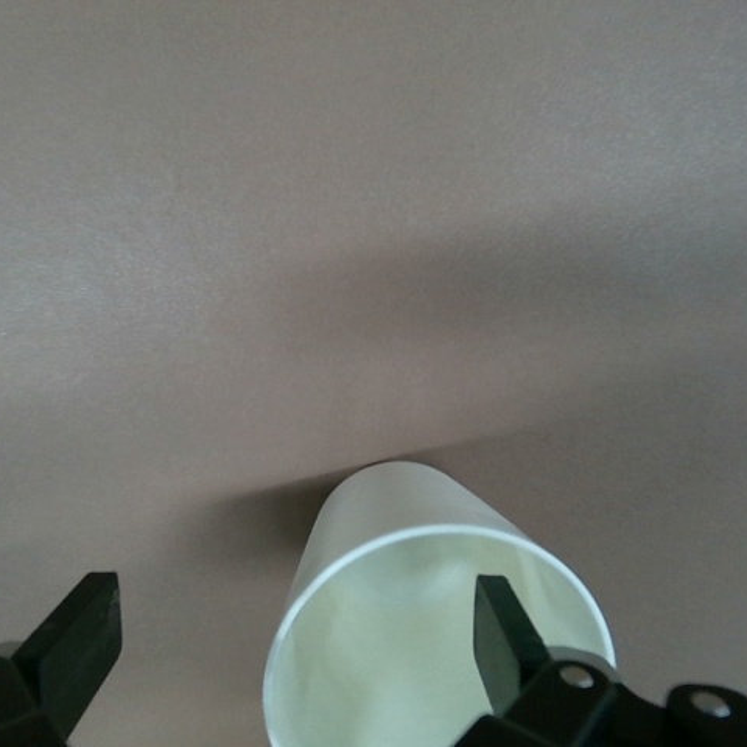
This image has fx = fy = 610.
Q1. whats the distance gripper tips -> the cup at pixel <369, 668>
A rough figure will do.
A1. approx 4 centimeters

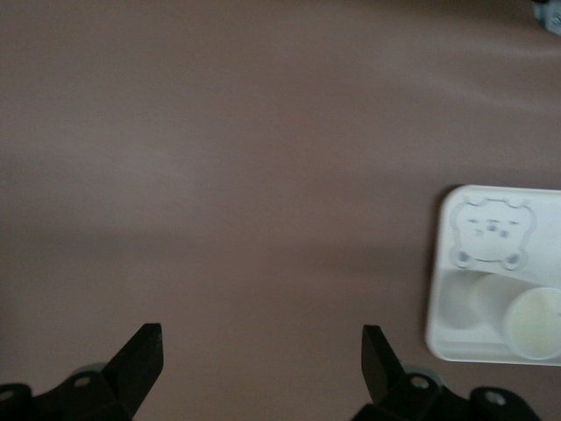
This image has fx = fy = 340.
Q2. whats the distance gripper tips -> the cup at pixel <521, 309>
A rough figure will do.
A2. approx 31 centimeters

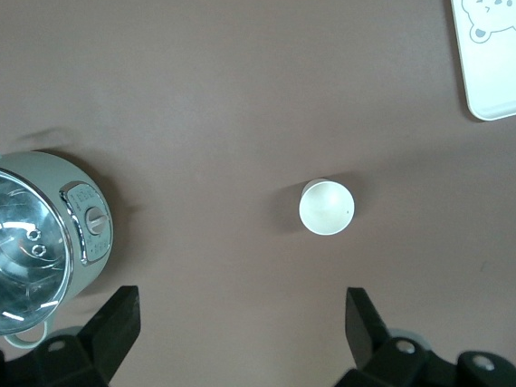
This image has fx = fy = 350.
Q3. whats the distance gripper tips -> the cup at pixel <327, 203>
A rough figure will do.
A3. approx 35 centimeters

